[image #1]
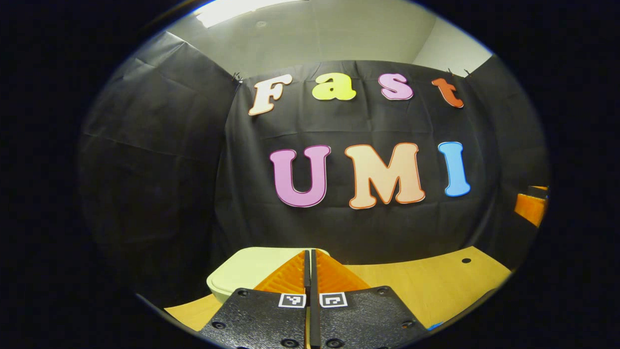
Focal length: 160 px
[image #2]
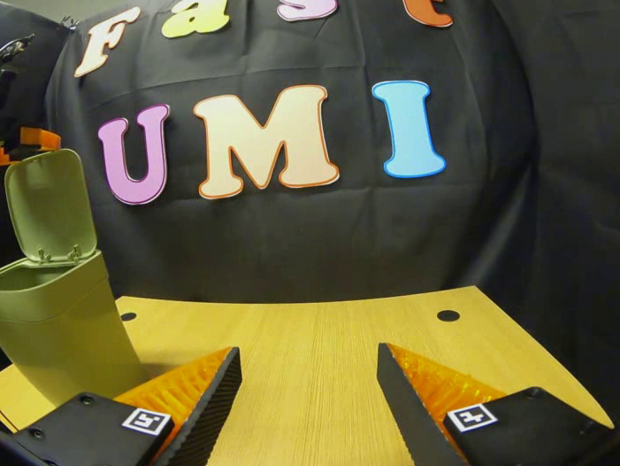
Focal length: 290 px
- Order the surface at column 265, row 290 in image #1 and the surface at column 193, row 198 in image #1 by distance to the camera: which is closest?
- the surface at column 265, row 290 in image #1
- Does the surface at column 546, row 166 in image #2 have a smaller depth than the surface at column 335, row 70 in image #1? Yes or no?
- yes
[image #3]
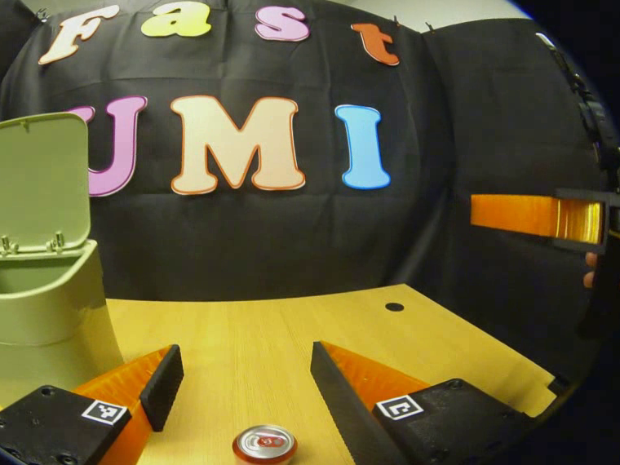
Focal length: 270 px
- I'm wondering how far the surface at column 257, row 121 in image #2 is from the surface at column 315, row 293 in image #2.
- 527 mm
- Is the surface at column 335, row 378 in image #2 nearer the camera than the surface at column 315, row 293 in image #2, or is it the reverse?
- the surface at column 335, row 378 in image #2
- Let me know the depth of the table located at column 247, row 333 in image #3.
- 520 mm
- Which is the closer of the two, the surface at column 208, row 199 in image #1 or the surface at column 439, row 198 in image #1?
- the surface at column 439, row 198 in image #1
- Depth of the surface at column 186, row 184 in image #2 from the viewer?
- 689 mm
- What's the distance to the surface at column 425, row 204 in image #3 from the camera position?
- 757 mm
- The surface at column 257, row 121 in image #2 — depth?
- 656 mm
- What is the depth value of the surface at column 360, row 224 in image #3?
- 738 mm
